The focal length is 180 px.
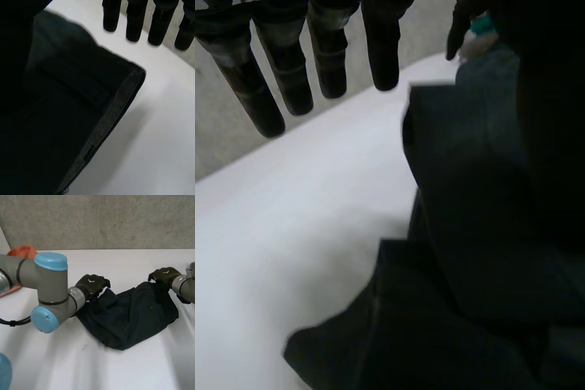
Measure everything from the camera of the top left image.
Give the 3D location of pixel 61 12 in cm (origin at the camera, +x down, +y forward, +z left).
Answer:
(-17.6, 35.9, 7.3)

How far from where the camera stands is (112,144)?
0.179 metres

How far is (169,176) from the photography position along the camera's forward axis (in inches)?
7.12

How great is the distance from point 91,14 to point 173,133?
1.104 ft

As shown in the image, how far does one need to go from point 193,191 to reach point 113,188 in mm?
96

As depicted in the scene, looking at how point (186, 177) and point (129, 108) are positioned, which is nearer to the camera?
point (186, 177)

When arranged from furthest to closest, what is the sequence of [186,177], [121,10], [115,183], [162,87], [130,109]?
[121,10]
[162,87]
[130,109]
[186,177]
[115,183]

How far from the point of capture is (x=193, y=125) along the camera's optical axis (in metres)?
0.270

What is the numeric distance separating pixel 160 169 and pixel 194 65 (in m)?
0.408

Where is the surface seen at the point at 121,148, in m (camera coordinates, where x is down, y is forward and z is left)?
(0.053, 0.181, -0.024)

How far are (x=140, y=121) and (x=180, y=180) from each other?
7.7 centimetres

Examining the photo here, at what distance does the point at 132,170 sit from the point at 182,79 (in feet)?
0.963

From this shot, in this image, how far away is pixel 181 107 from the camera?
0.292 metres

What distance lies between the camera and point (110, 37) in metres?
0.375

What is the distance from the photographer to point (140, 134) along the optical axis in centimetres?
20.7

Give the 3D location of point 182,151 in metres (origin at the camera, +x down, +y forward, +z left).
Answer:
(0.069, 0.216, -0.108)

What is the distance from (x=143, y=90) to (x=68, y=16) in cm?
22.1

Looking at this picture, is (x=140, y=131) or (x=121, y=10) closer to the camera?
(x=140, y=131)

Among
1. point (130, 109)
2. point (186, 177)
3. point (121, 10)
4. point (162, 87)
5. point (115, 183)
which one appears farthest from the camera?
point (121, 10)

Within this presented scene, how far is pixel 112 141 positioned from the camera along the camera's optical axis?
0.182 m

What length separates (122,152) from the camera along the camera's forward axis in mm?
178

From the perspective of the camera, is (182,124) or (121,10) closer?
(182,124)

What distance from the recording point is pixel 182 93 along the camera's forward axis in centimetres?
33.5
